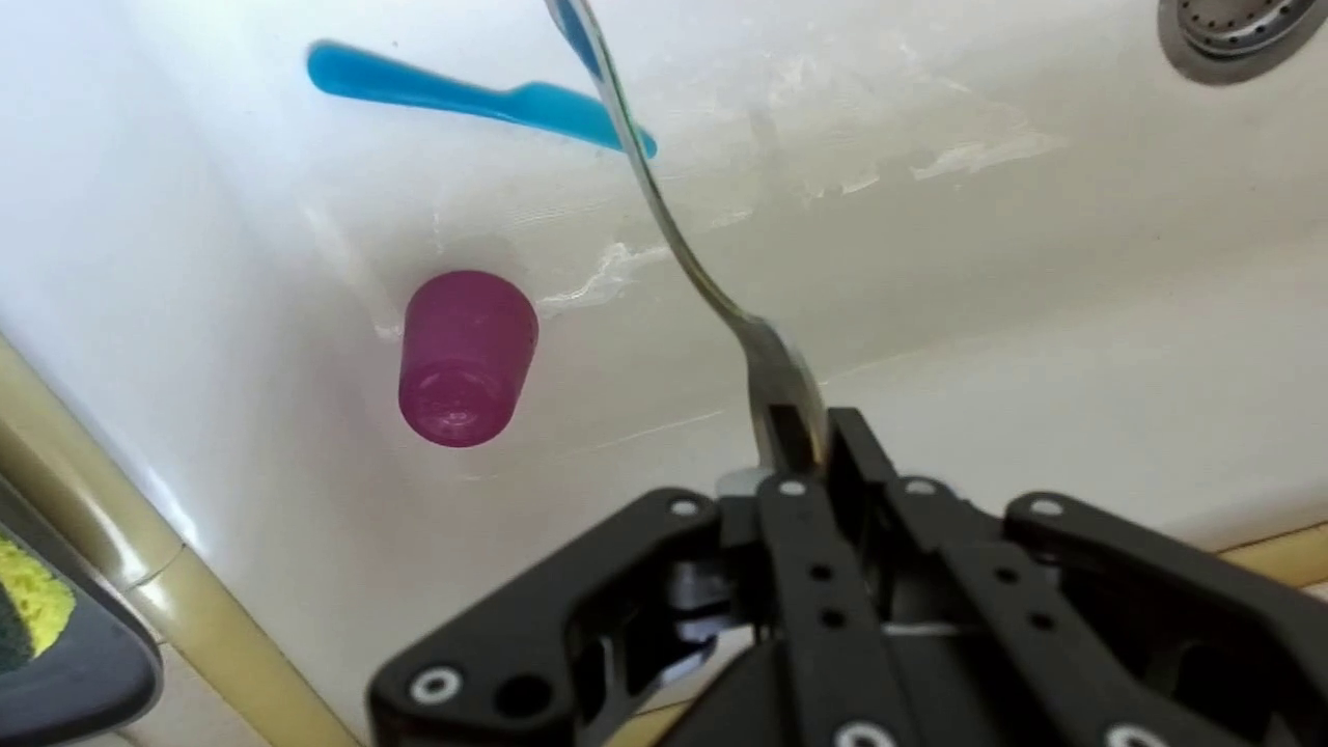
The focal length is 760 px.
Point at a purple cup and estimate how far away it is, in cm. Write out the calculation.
Pixel: (472, 325)
Opposite edges: (403, 353), (529, 364)
Size in pixels = √((529 - 403)² + (364 - 353)²) = 126 px
Real size ≈ 6.6 cm
Distance = focal length · real size / size in pixels = 760 · 6.6 / 126 = 39.8 cm
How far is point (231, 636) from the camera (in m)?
0.338
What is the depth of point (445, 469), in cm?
48.6
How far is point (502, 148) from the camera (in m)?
0.403
